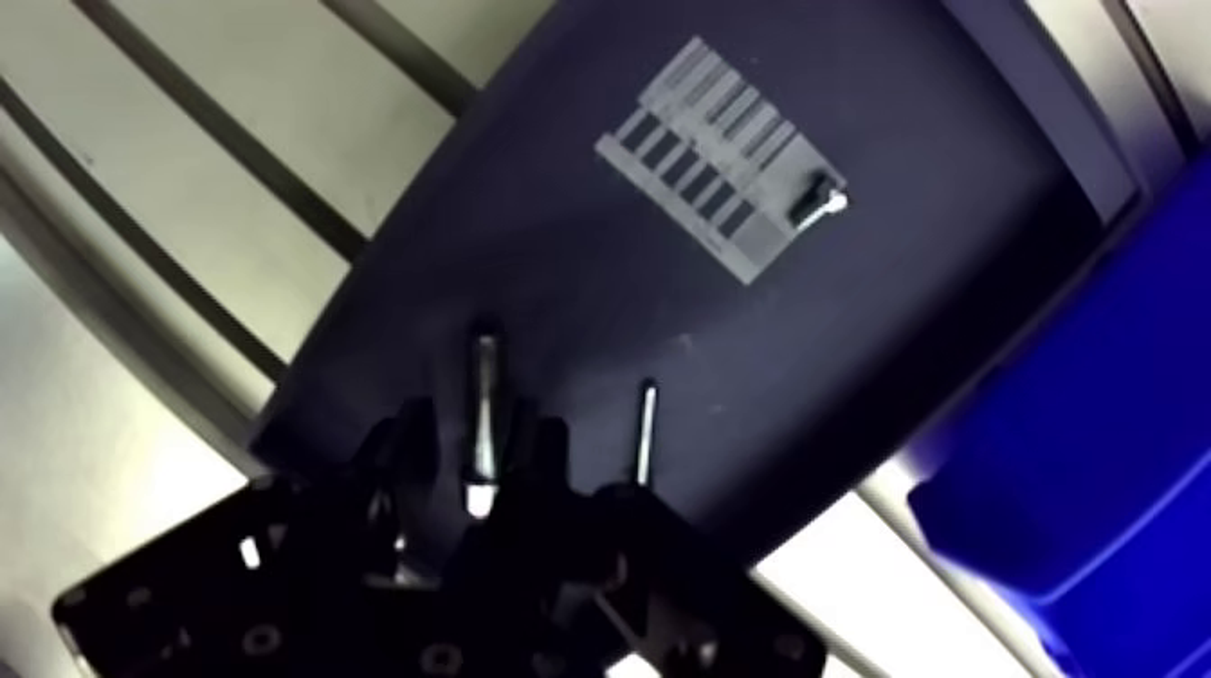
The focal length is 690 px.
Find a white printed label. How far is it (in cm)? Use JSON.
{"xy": [709, 148], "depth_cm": 15.4}
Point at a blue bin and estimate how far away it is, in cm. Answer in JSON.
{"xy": [1062, 505], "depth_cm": 13.1}
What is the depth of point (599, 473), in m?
0.192
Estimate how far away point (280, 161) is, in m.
0.171
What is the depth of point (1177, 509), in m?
0.171
